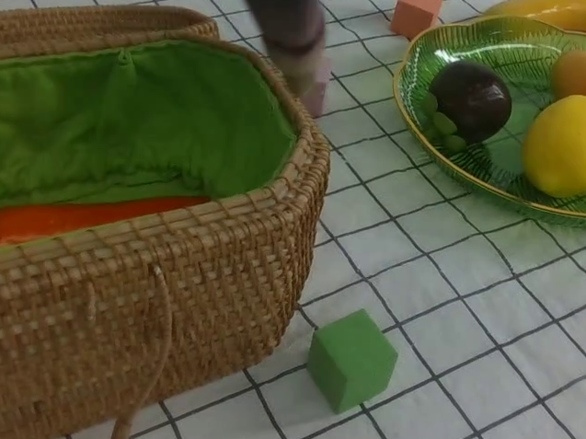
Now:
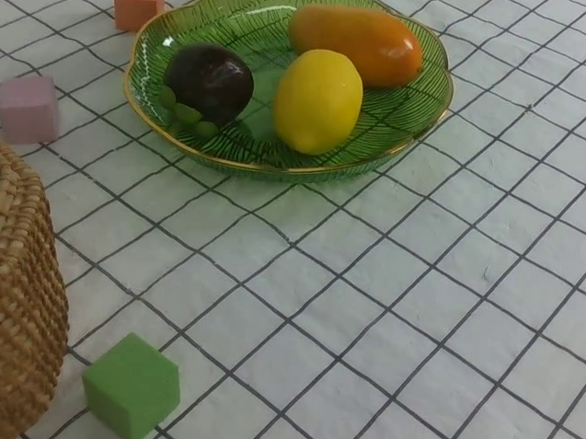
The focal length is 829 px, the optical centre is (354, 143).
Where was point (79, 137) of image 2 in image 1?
[339, 119]
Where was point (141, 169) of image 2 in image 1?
[388, 164]
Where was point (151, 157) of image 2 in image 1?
[399, 155]
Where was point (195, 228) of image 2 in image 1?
[427, 232]
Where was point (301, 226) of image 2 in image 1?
[527, 261]
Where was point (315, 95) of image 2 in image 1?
[572, 138]
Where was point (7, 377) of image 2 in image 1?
[256, 313]
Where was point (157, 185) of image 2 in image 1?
[400, 182]
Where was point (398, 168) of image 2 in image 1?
out of view
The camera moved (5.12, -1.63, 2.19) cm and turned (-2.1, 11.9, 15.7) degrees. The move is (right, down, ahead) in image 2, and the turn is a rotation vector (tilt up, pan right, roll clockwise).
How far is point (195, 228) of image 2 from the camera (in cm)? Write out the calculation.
Match in image 1: (427, 232)
Lens distortion: small
With the camera's turn undone = (427, 232) rotated by (2.1, -11.9, -15.7) degrees = (274, 202)
Shift in x = 274 - 195 = 79 px
Pixels from centre = 274 - 354 = -80 px
Depth = (focal length * move right - pixels from centre * move ahead) / shift = (829 * 5.12 - (-80) * 2.19) / 79 = (4244.48 - (-175.2)) / 79 = 4419.68 / 79 = 55.9 cm
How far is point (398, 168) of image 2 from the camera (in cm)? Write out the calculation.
Match in image 1: out of view, so can't triangulate
Depth by eye ~ 63.7 cm
